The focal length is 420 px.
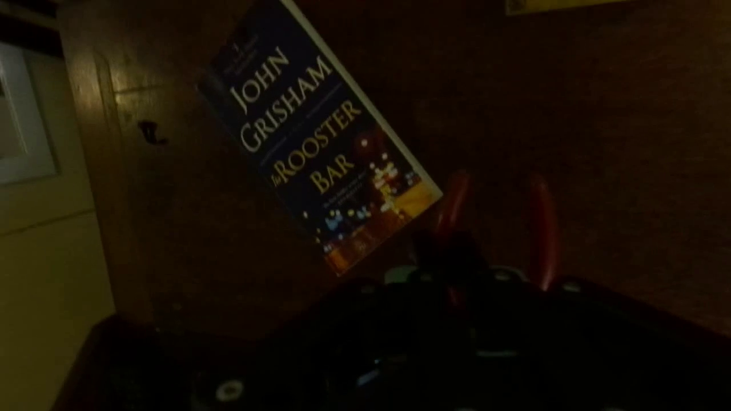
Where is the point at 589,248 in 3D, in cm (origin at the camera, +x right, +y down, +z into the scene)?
(14.9, 2.7, 28.2)

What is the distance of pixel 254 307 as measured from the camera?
404mm

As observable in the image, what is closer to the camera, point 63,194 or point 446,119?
point 446,119

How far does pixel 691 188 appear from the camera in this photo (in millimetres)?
254

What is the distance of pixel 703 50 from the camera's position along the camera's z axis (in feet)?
0.780

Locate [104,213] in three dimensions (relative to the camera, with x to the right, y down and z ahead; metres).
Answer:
(-0.283, 0.006, 0.451)

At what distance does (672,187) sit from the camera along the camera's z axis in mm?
257

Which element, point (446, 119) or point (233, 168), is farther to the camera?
point (233, 168)

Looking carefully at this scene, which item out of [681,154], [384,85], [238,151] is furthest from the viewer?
[238,151]

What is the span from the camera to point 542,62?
10.58 inches

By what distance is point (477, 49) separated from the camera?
0.282 m

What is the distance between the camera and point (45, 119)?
0.805 metres

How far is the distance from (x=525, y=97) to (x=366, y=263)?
0.573 feet

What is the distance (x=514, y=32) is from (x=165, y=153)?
1.054 feet

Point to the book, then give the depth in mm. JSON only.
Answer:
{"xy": [302, 136], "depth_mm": 312}

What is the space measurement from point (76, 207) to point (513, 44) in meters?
0.898

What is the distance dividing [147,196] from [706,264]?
46.3 cm

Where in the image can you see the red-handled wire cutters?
(545,237)

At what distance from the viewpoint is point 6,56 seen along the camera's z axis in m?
0.753
